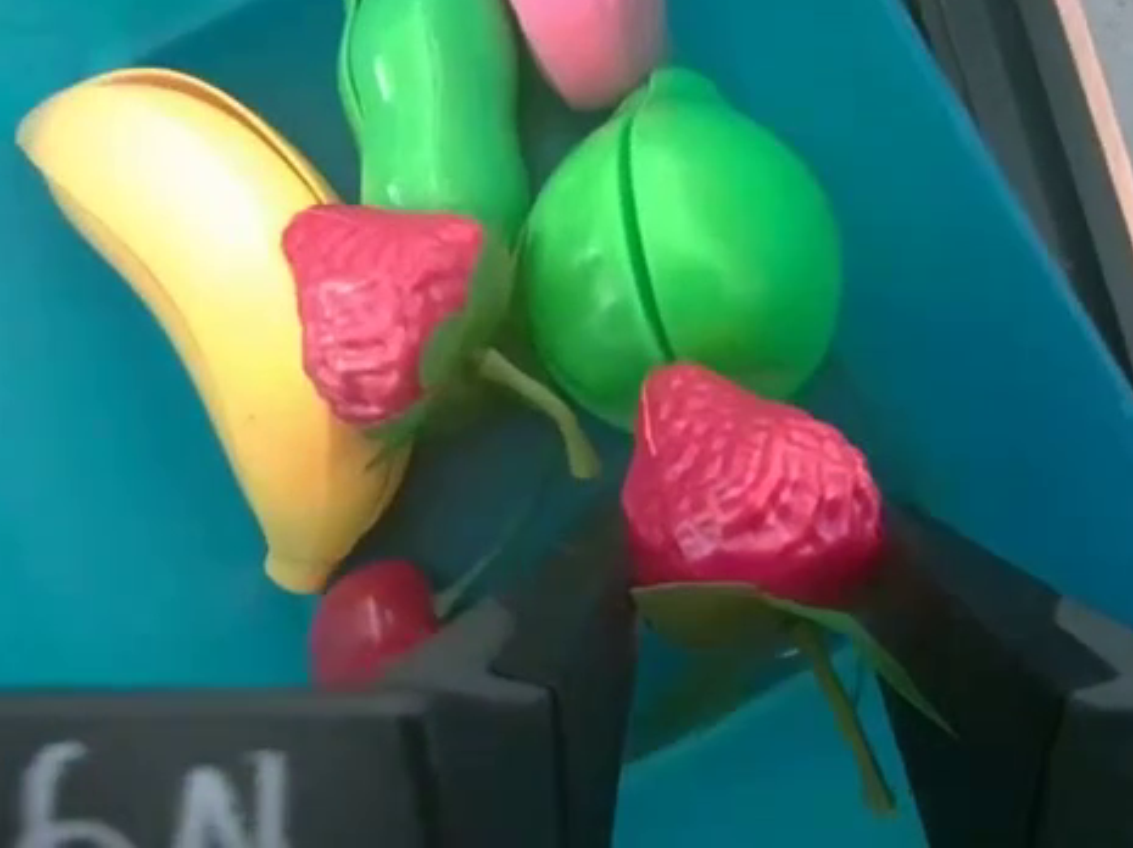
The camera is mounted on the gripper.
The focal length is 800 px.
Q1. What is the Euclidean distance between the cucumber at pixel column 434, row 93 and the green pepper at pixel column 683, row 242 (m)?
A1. Around 0.050 m, point to point.

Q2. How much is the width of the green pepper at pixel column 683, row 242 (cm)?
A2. I'd put it at 4.4 cm.

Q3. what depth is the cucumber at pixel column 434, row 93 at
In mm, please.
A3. I'd estimate 118 mm.

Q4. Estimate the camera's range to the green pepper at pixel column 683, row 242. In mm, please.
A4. It's 97 mm away.

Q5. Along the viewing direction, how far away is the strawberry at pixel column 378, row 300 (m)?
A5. About 0.099 m from the camera.

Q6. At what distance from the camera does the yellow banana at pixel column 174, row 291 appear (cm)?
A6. Around 11.3 cm.

